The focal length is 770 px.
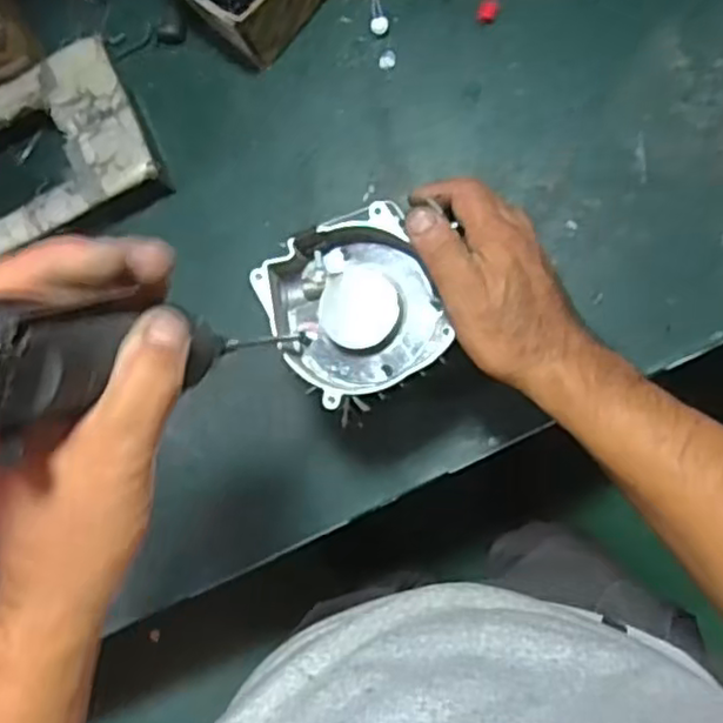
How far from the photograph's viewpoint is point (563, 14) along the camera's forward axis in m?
0.69

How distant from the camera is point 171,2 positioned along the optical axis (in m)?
0.71

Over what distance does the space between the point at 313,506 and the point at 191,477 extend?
119 mm

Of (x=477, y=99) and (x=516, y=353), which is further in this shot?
(x=477, y=99)

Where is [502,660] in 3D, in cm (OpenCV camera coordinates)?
(6.0, 12.7, 33.2)

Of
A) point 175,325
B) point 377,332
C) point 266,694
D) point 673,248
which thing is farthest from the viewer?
point 673,248

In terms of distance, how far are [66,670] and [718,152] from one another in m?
0.64

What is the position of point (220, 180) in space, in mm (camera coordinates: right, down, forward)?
(-133, -171, 726)

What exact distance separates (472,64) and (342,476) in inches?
15.38

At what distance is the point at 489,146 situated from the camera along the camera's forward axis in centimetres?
69.2

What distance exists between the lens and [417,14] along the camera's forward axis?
713 millimetres

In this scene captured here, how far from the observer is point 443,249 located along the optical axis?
0.46 meters

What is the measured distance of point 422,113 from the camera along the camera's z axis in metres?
0.71

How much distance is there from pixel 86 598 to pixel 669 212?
0.58 m

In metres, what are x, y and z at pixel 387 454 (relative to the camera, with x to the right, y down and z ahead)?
(0.023, 0.083, 0.690)

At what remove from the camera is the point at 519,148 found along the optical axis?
2.255ft

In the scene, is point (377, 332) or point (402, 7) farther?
point (402, 7)

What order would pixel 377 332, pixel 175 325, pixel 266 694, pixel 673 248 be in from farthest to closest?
pixel 673 248 > pixel 377 332 > pixel 266 694 > pixel 175 325

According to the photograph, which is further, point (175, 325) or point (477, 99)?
point (477, 99)

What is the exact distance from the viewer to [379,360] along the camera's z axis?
1.727ft

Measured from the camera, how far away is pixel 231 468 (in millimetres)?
718

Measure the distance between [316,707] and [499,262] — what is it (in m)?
0.26

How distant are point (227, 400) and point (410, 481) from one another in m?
0.18
